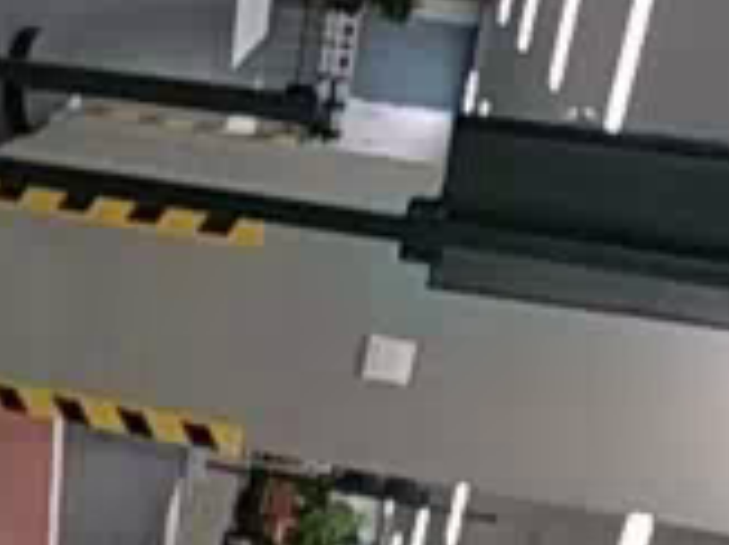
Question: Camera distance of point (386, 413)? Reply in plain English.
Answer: Depth: 2.6 m.

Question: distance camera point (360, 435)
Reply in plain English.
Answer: Around 2.7 m.

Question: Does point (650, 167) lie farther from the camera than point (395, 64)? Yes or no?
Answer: no

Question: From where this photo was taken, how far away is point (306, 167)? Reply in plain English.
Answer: It's roughly 2.9 m from the lens.

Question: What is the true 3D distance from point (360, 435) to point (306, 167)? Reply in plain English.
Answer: That's roughly 0.8 m.

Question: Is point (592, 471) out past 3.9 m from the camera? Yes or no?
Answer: no

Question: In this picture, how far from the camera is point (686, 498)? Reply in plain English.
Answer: About 2.7 m.

